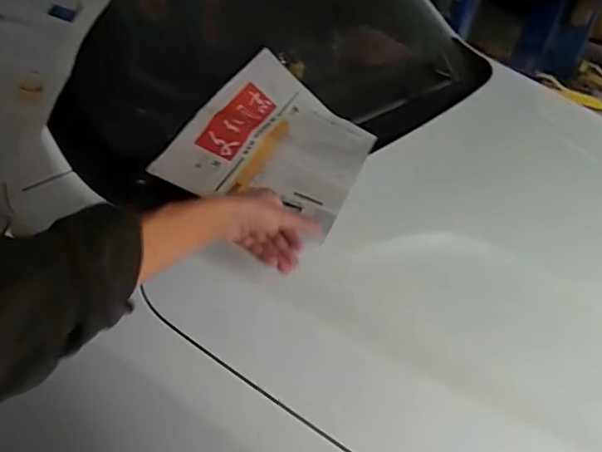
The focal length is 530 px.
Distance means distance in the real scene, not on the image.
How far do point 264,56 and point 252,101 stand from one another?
0.282 ft

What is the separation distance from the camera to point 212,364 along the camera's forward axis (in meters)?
0.600

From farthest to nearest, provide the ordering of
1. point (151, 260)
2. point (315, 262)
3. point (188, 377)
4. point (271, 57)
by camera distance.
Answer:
1. point (271, 57)
2. point (315, 262)
3. point (188, 377)
4. point (151, 260)

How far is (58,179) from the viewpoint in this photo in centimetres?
65.8

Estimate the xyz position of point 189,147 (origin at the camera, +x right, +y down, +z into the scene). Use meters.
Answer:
(-0.165, -0.116, 0.784)

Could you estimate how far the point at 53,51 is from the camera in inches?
26.36

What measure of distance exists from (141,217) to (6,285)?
14.6cm

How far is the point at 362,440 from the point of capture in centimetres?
60.5

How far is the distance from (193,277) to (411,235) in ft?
1.135

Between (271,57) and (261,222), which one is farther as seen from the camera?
(271,57)

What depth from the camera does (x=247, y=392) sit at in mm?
585

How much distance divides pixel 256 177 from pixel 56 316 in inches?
16.94

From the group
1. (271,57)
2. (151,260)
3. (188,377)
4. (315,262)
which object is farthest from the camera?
(271,57)

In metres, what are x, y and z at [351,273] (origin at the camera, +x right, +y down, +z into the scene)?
(0.073, 0.069, 0.763)

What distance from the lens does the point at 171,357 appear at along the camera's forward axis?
1.969 ft

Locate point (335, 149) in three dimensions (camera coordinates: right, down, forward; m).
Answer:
(0.060, -0.136, 0.932)

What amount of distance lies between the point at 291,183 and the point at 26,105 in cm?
36.3

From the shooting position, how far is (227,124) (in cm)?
83.3

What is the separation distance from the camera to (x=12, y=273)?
392mm

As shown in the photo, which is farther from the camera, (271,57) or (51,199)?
(271,57)

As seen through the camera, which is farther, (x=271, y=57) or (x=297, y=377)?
(x=271, y=57)

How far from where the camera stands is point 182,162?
76.2cm

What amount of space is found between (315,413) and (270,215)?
0.239 metres
